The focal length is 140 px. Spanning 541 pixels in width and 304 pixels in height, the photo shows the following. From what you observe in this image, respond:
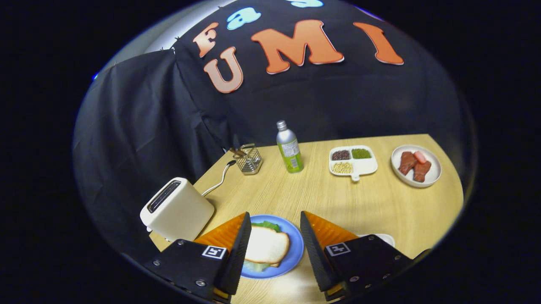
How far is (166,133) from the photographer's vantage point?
31.25 inches

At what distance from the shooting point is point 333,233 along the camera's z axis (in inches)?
3.26

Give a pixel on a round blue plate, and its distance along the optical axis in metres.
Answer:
(295, 245), 0.224 metres

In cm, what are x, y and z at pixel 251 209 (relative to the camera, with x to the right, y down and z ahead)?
(-6.0, 20.1, 39.0)

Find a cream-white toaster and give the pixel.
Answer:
(177, 209)

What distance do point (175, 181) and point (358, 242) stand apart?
18.04 inches

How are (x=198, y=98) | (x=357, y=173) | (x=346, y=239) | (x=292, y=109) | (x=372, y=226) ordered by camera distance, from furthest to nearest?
(x=198, y=98) > (x=292, y=109) > (x=357, y=173) > (x=372, y=226) > (x=346, y=239)

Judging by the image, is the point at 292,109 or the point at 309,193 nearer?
the point at 309,193

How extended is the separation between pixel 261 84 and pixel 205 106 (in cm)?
54.3

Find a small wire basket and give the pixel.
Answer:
(249, 160)

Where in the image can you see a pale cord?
(222,179)

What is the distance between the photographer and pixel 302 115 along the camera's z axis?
65.6 cm

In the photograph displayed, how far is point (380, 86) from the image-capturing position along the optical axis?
377 millimetres

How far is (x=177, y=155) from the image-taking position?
0.869 meters

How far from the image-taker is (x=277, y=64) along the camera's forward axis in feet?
1.719

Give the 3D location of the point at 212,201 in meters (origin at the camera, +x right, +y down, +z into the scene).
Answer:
(-0.224, 0.217, 0.470)

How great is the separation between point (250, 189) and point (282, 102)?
1.605 ft

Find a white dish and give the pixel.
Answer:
[386,238]

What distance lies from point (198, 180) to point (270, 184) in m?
0.428

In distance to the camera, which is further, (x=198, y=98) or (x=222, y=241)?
(x=198, y=98)

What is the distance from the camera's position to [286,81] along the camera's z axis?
1.867 feet

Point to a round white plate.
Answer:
[416,166]

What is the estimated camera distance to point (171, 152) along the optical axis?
82.2cm
